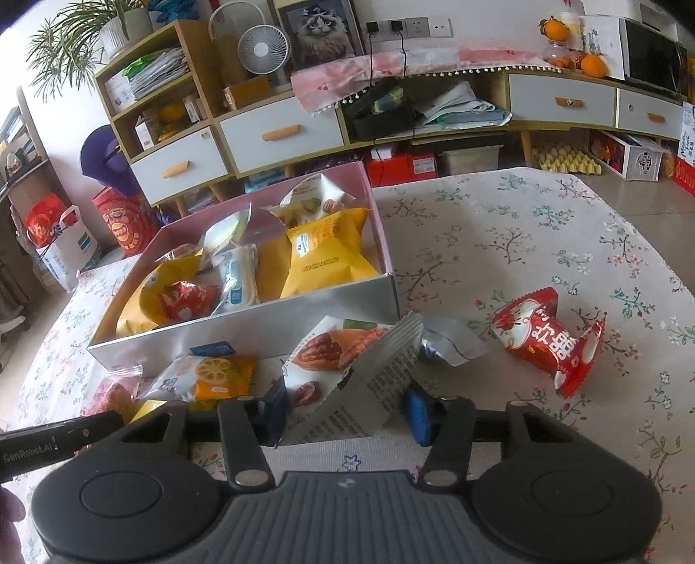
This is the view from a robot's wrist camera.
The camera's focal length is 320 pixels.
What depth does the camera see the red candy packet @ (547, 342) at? I'd estimate 143 mm.
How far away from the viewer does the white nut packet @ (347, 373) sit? Estimated at 115 mm.
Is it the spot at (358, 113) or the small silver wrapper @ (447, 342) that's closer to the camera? Pretty sure it's the small silver wrapper @ (447, 342).
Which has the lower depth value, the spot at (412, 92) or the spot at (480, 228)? The spot at (480, 228) is closest.
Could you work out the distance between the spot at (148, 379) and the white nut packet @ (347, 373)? approx 200 mm
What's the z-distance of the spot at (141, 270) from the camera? Its depth is about 294 mm.
